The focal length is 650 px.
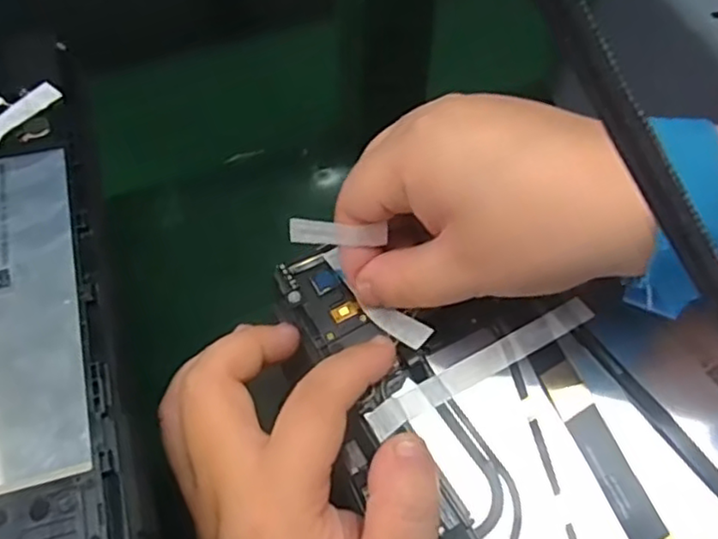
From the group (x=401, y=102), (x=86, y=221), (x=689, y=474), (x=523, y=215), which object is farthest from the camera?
(x=401, y=102)

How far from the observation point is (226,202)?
1.328 ft

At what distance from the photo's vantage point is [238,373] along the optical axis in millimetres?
218

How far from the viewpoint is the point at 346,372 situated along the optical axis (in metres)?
0.21

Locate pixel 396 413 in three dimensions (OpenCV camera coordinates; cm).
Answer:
(1.3, 4.9, 22.2)

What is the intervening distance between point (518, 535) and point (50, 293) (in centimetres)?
17.2

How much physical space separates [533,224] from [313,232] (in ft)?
0.26

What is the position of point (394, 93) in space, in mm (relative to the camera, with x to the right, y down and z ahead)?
(20, -98, 362)

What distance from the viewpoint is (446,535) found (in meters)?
0.20

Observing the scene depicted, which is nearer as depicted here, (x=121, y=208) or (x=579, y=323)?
(x=579, y=323)

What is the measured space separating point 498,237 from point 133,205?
0.27 m

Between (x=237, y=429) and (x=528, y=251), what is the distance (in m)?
0.11

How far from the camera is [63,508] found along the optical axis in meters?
0.18

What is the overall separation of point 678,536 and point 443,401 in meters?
0.08

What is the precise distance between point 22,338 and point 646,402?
21.0 cm

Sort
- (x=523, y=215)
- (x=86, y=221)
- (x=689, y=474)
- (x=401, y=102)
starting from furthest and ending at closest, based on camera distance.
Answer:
(x=401, y=102)
(x=86, y=221)
(x=689, y=474)
(x=523, y=215)

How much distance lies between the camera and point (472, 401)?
22.8 cm

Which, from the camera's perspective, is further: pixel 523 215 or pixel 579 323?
pixel 579 323

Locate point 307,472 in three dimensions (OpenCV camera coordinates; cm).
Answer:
(-1.5, 6.1, 19.6)

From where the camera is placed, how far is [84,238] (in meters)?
0.23

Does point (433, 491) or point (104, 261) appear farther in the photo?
point (104, 261)

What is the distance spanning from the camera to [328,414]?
0.20m

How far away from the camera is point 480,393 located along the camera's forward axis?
22.9cm
